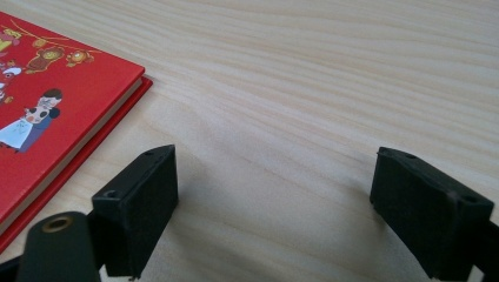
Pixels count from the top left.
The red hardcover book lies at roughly 4 inches from the camera.
